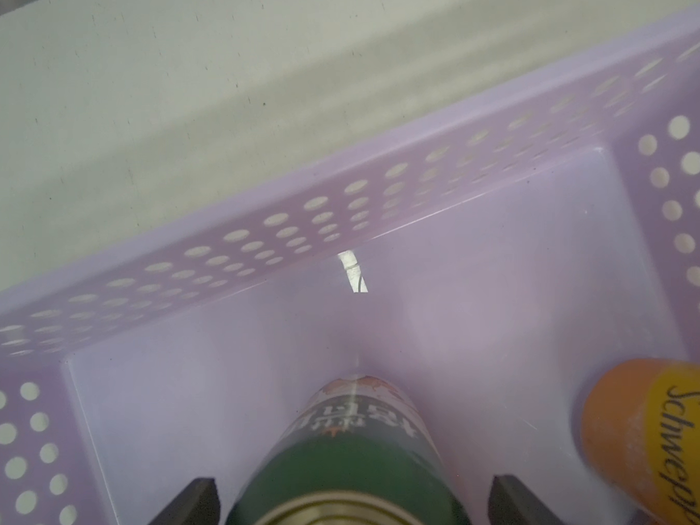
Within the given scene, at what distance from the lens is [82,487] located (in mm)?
163

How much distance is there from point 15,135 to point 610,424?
0.344 meters

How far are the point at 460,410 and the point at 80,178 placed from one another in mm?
241

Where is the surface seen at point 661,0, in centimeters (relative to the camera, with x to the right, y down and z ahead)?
(16.6, -13.2, 20.4)

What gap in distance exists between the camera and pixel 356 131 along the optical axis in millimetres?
197

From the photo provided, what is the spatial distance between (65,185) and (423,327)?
21.4 cm

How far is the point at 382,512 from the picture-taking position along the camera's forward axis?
0.202 ft

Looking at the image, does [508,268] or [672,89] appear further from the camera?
[508,268]

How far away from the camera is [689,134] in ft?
0.500

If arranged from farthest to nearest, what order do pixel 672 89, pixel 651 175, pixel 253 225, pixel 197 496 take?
pixel 651 175 → pixel 672 89 → pixel 253 225 → pixel 197 496

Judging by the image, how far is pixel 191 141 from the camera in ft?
0.647

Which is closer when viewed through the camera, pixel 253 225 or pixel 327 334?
pixel 253 225

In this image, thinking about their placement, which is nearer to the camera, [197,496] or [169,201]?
[197,496]

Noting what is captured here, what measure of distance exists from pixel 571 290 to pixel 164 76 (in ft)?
0.812

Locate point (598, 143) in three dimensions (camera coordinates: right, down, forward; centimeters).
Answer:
(12.5, -5.6, 18.6)

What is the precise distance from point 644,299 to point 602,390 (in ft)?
0.162

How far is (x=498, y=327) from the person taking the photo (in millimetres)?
181

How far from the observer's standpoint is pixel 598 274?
183 mm

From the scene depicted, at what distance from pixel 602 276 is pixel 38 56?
1.101 ft

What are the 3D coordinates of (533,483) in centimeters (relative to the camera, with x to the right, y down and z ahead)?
(9.2, 10.5, 17.4)

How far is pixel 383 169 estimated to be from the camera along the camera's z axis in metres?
0.115

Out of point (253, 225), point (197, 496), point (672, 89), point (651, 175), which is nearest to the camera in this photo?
point (197, 496)

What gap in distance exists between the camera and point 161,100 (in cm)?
20.0
